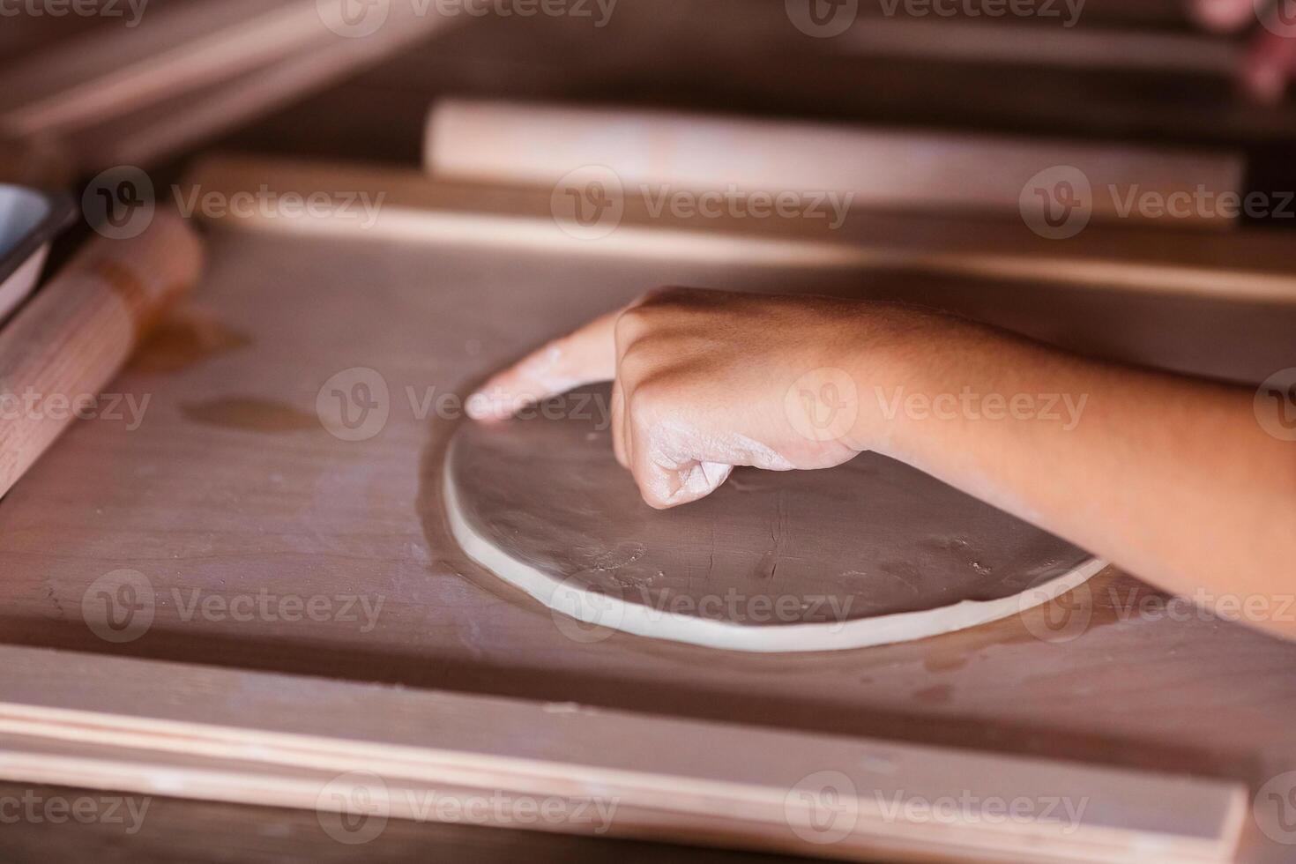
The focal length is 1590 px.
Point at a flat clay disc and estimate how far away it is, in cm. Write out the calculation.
Location: (741, 543)
Edges: (450, 502), (1092, 574)
Size in the image = sqrt((1092 - 450)^2 + (574 - 502)^2) = 646 px
Physical size: about 22.9 cm
Distance from the camera = focal length * physical size / size in the image = 1590 * 22.9 / 646 = 56.4 cm
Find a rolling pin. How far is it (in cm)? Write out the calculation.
Location: (814, 158)
Edges: (425, 138), (1241, 184)
Size in the image = sqrt((1241 - 425)^2 + (184 - 138)^2) = 817 px
Physical size: about 40.0 cm
Distance from the camera = focal length * physical size / size in the image = 1590 * 40.0 / 817 = 77.8 cm
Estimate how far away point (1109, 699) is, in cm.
51.9
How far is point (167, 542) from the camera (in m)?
0.57
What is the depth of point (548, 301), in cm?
70.7
